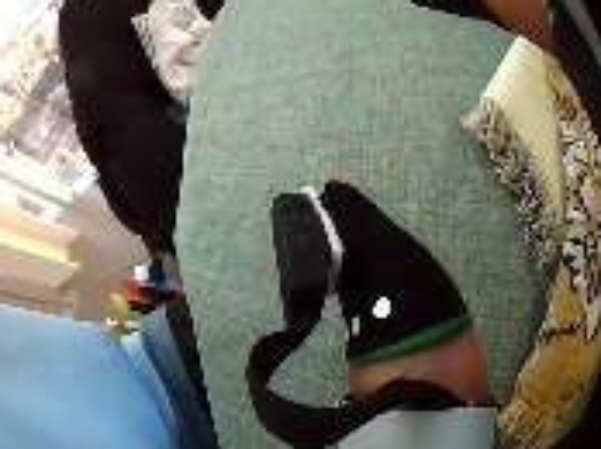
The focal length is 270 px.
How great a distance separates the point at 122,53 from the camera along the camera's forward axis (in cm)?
37.2

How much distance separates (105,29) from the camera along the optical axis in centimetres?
34.2

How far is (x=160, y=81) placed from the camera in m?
0.430

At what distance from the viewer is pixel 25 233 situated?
0.769m

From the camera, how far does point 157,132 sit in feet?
1.334
